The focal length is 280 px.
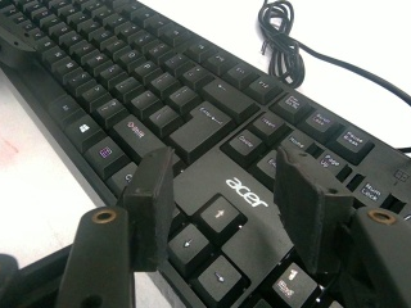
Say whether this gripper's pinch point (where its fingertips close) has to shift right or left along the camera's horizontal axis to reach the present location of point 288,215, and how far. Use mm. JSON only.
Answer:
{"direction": "right", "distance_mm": 20}

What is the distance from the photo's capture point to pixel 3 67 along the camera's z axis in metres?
0.205

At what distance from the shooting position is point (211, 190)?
13.7cm

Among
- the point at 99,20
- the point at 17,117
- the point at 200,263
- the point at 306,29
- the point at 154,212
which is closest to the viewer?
the point at 154,212

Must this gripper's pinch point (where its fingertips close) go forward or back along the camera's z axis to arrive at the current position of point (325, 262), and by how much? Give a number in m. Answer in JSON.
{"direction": "back", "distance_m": 0.038}

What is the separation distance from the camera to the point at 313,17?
263mm

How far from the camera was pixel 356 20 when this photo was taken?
26.0 centimetres

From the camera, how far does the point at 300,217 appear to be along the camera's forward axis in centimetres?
8.1

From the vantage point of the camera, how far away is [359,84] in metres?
0.206

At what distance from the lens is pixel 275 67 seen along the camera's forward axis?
0.711 ft

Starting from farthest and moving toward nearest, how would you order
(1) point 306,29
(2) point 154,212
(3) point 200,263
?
(1) point 306,29 → (3) point 200,263 → (2) point 154,212

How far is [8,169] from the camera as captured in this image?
0.167m

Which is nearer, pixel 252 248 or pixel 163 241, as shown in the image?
pixel 163 241

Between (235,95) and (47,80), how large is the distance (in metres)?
0.129

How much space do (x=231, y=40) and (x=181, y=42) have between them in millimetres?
57

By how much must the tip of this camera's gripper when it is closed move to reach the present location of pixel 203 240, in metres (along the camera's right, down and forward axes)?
(-0.007, 0.031, 0.008)

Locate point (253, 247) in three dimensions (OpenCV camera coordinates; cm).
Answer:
(2.1, 4.0, 12.0)

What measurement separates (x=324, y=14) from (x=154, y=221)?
275mm

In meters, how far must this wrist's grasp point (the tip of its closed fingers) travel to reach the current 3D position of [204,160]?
0.035

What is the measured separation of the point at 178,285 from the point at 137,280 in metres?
0.025

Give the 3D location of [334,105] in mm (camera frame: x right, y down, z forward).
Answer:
(89, -33, 193)

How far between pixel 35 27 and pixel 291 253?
0.256m

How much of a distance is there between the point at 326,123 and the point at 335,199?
0.094 meters

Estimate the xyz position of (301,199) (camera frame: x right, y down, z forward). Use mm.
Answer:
(27, 13, 80)

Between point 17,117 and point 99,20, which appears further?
point 99,20

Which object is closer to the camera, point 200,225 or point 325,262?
point 325,262

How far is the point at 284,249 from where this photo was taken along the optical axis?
0.392 feet
